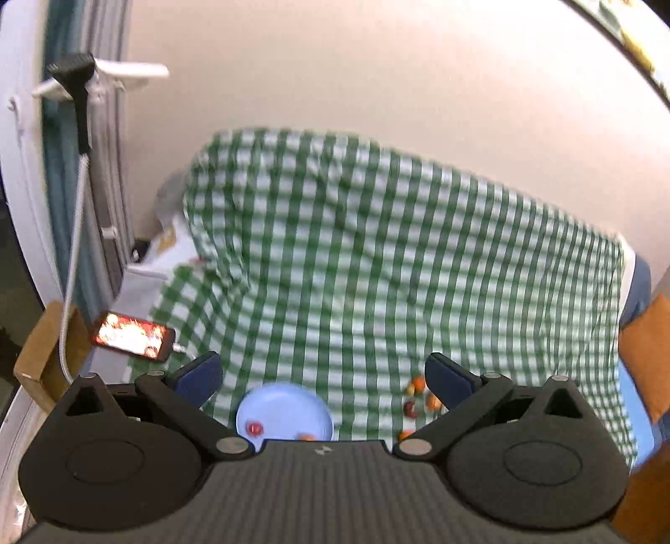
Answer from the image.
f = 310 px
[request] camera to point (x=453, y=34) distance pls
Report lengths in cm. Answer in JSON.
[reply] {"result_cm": 60.6}
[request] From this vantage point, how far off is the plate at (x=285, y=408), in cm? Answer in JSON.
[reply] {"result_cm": 61.7}
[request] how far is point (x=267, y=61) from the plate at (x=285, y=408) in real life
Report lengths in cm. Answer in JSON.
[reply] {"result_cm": 88.1}
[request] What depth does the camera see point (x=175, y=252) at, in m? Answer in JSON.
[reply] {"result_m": 0.644}
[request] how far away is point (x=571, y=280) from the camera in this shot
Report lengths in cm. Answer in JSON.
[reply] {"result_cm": 86.4}
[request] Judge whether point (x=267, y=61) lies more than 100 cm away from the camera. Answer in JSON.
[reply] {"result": false}
